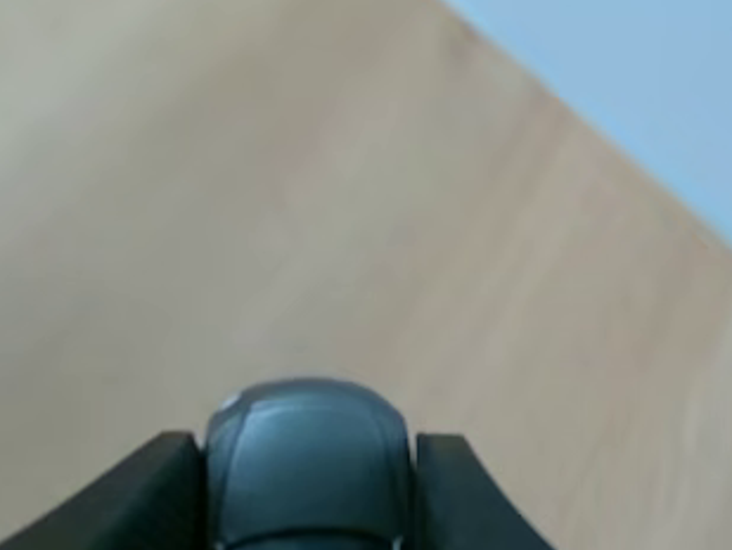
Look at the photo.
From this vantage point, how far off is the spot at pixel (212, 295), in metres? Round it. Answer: Maybe 0.25 metres.
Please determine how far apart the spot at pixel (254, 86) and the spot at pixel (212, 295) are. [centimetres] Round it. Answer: Straight line: 7 centimetres.
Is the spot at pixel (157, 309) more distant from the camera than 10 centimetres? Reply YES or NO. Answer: YES
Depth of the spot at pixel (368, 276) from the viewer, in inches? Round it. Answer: Maybe 11 inches.
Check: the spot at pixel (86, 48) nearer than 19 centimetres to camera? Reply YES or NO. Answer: NO
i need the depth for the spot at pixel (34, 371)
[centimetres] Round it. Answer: The camera is 23 centimetres from the spot at pixel (34, 371).
